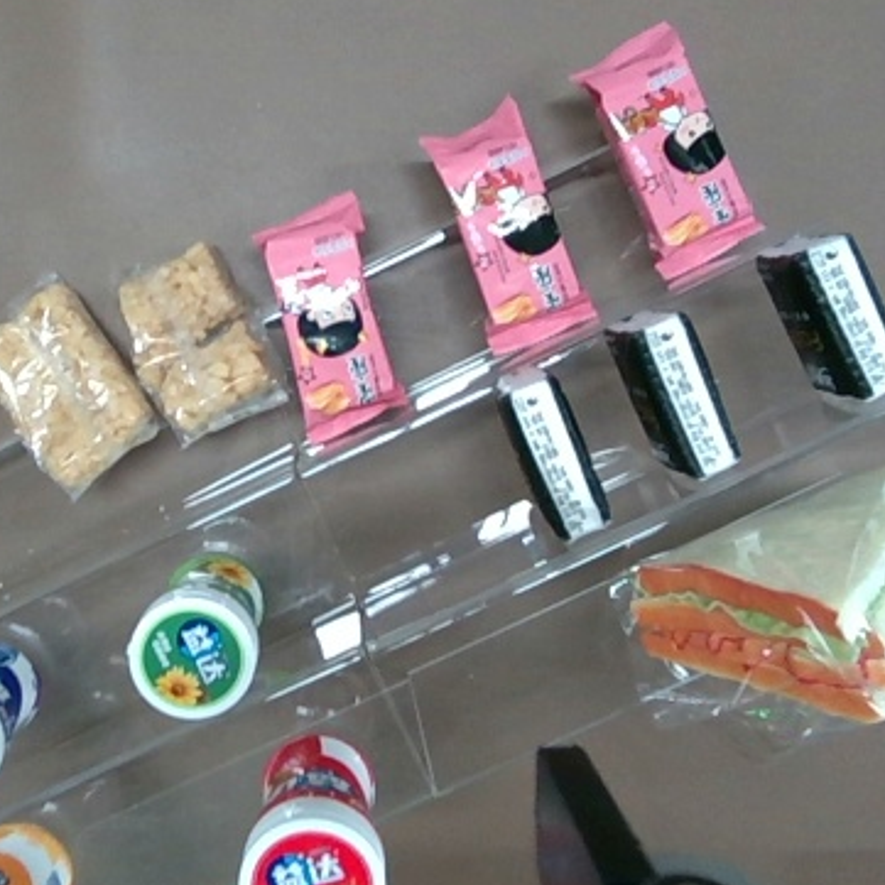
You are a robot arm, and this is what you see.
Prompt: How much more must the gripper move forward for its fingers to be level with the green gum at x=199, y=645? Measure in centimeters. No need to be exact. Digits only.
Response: 25

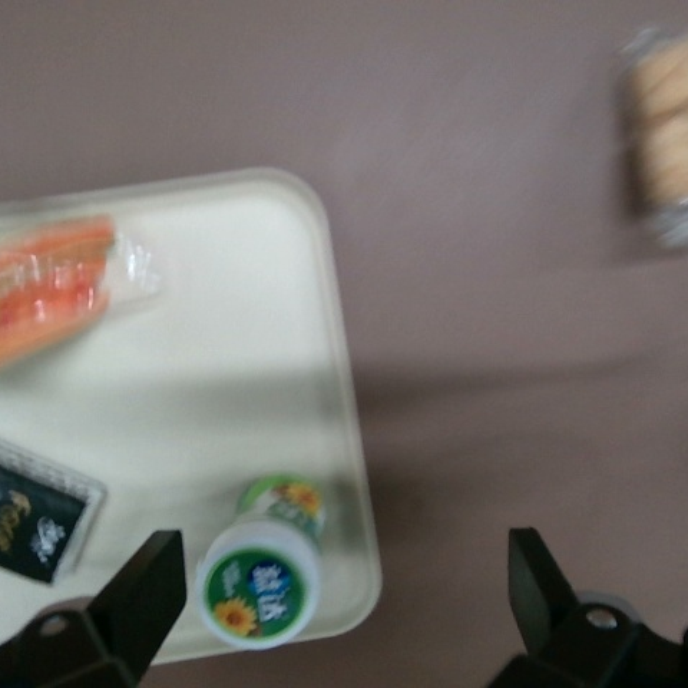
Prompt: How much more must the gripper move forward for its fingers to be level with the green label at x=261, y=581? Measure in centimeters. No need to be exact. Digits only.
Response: 6

